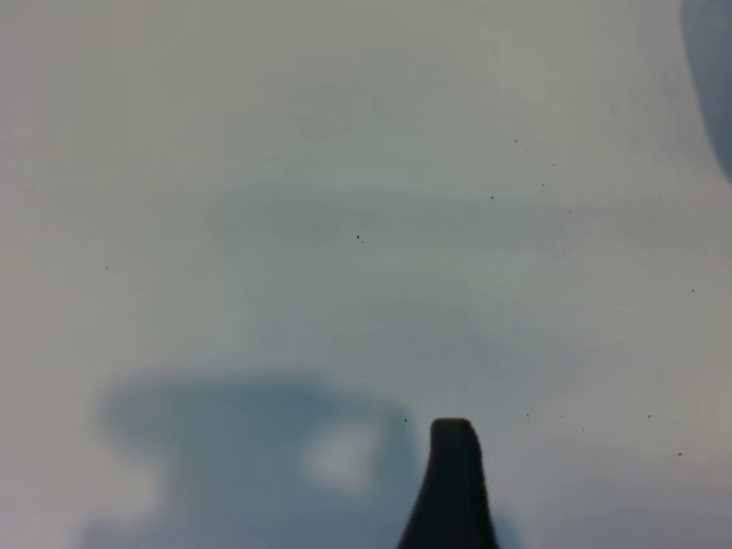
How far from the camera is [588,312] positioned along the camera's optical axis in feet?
0.62

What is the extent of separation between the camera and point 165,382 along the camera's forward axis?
181 mm

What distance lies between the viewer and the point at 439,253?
19.0 cm

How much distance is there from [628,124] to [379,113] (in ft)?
0.28

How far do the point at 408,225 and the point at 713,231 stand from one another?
9.9 cm

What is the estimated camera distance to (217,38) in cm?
20.4

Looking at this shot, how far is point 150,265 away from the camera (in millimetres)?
187

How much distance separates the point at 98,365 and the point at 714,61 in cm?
22.7

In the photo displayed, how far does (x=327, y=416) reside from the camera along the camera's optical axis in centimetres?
18.1

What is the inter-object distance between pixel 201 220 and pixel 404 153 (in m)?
0.07

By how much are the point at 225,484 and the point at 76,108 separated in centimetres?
13.0

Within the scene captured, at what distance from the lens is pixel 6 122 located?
194 millimetres

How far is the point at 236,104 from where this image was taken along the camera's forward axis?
199mm

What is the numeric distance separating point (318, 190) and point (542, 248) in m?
0.07

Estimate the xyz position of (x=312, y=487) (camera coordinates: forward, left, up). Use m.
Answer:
(0.177, 0.018, -0.068)

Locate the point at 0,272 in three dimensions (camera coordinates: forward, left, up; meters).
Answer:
(0.185, 0.116, -0.004)

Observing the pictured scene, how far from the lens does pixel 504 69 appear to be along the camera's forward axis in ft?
0.67

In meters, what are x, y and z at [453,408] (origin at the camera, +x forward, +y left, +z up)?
(0.182, -0.025, -0.046)
